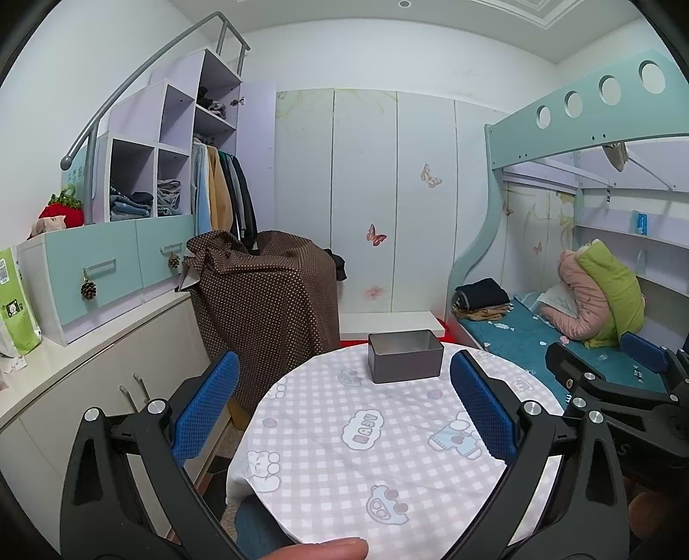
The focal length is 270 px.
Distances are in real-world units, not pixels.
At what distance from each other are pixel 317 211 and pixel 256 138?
607mm

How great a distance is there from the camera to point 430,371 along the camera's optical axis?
489 millimetres

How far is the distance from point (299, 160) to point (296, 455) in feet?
5.057

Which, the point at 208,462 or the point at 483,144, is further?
the point at 483,144

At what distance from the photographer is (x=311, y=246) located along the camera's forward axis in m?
1.208

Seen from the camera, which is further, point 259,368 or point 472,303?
point 472,303

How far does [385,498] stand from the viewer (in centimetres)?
23.8

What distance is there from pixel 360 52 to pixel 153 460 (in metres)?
1.993

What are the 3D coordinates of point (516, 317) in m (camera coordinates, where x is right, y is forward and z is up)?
(1.053, 1.371, -0.246)

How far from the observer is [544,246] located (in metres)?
1.545

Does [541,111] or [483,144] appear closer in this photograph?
[541,111]

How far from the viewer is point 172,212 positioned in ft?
3.032

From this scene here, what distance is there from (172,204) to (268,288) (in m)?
0.601

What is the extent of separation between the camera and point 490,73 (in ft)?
4.180

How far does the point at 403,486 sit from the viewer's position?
9.96 inches

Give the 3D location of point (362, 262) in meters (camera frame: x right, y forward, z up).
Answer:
(0.110, 1.638, 0.096)

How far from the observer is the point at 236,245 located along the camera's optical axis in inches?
47.46

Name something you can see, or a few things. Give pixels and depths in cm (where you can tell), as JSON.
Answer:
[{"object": "grey metal box", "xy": [405, 356], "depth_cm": 47.7}, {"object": "counter", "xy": [77, 352]}, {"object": "pink checked cloth", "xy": [379, 435], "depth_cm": 35.3}]
